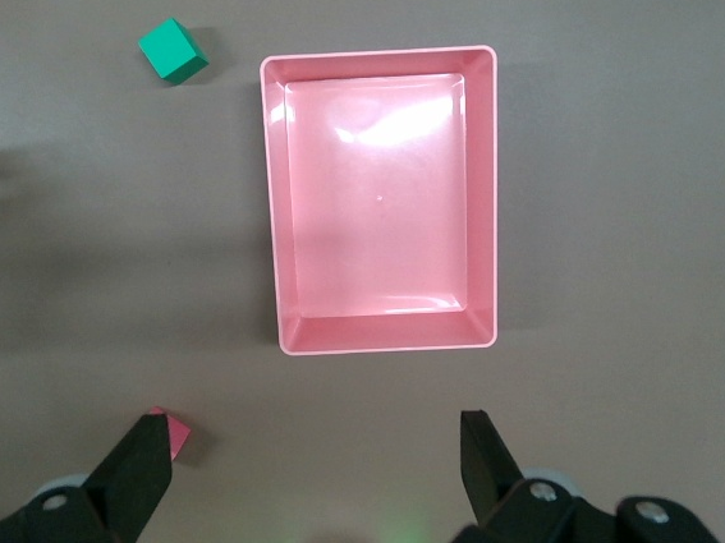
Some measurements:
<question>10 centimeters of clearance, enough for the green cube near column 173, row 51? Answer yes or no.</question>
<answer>Yes</answer>
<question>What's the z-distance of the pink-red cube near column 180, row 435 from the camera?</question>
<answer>It's roughly 66.6 centimeters from the lens.</answer>
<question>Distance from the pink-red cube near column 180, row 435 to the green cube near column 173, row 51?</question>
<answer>The distance is about 49.0 centimeters.</answer>
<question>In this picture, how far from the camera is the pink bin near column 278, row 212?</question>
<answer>Maybe 55.3 centimeters.</answer>
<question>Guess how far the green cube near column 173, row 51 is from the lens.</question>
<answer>About 55.2 centimeters.</answer>
